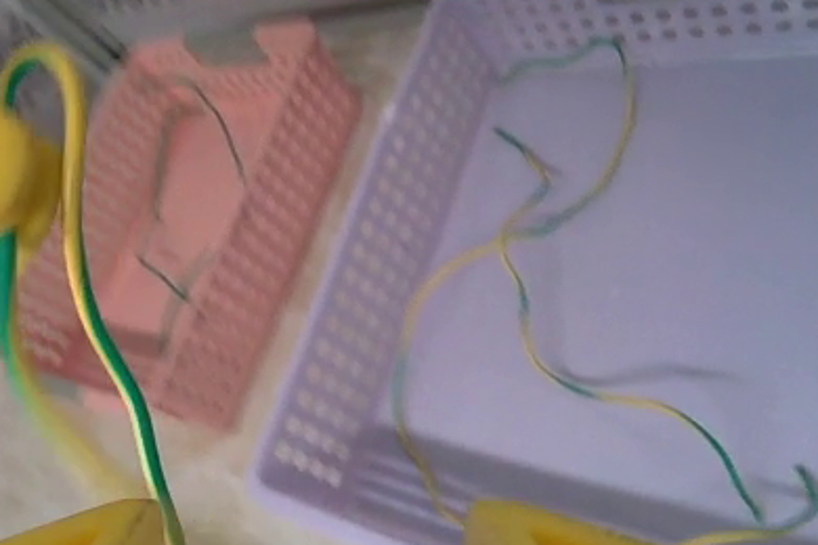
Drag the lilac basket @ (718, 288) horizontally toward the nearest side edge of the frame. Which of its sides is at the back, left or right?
left

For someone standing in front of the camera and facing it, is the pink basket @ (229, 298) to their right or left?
right

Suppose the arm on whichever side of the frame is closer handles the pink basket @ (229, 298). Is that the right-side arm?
no

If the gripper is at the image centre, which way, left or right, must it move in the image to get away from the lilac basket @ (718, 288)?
left

